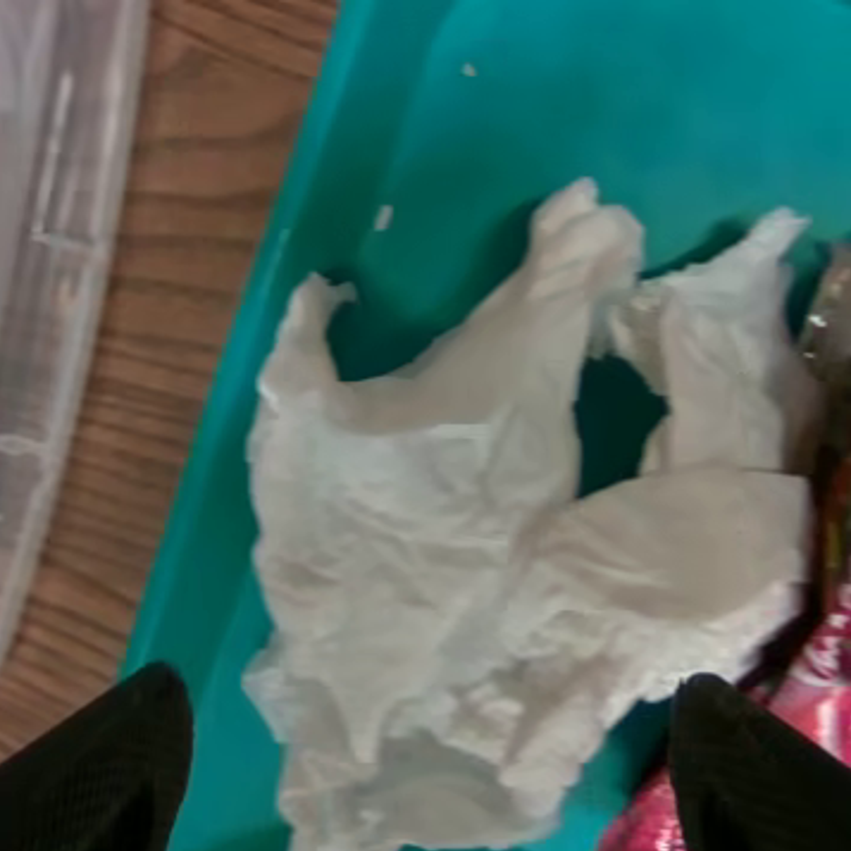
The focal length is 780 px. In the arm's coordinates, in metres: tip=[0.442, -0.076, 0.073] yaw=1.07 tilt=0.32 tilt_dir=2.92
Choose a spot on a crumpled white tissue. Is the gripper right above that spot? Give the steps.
Crumpled white tissue: at (504, 549)
Going straight down, the gripper lands at: (450, 586)
Offset right in the picture ≈ 0.010 m
Offset up in the picture ≈ 0.008 m
Picture right, in the arm's axes = (cos(yaw), sin(yaw)) = (cos(1.07), sin(1.07)) = (0.480, 0.877)
Picture up, in the arm's axes = (-sin(yaw), cos(yaw)) = (-0.877, 0.480)
Move = offset right × picture right + offset up × picture up = 0.010 × (0.480, 0.877) + 0.008 × (-0.877, 0.480) = (-0.002, 0.013) m
Target = tip + move = (0.442, -0.076) + (-0.002, 0.013) = (0.440, -0.063) m
Length of the move = √((-0.002)² + 0.013²) = 0.013 m
Lined up (within 0.02 m)? 0.013 < 0.02, so yes
